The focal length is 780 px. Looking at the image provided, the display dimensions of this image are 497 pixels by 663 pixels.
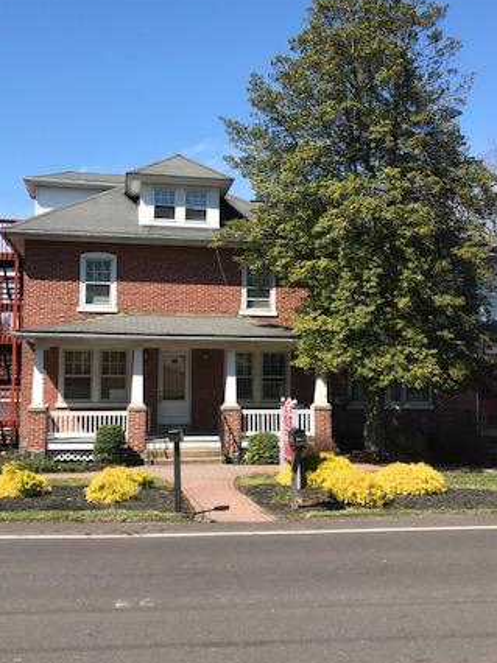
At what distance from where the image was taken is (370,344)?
728 inches

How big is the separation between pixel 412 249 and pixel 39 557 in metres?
12.0

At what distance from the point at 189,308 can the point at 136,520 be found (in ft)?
39.0

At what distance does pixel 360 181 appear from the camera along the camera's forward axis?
1846 centimetres

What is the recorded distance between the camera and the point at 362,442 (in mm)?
23364

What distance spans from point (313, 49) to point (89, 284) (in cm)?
907

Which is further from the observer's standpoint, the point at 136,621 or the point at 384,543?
the point at 384,543

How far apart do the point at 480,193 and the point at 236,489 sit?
9.69 meters

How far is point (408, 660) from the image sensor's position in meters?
5.49

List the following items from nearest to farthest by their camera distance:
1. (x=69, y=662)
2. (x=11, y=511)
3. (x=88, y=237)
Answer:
(x=69, y=662)
(x=11, y=511)
(x=88, y=237)

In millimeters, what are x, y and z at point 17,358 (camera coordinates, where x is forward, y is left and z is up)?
(23597, 6913, -812)

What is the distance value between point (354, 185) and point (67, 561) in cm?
1199

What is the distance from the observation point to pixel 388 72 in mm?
18567

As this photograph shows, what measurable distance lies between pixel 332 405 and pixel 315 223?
6214 millimetres

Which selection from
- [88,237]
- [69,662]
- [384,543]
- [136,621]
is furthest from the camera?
[88,237]

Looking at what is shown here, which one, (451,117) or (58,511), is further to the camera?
(451,117)

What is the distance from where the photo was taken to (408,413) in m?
23.9

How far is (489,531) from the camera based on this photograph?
1101 centimetres

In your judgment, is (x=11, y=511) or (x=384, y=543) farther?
(x=11, y=511)

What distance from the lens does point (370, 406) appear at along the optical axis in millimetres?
20918

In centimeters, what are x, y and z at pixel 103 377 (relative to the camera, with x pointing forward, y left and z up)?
(2277, 420, -133)

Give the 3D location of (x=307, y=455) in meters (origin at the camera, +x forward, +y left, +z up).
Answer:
(14.92, -1.13, -2.36)

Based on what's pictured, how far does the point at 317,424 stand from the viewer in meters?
21.4
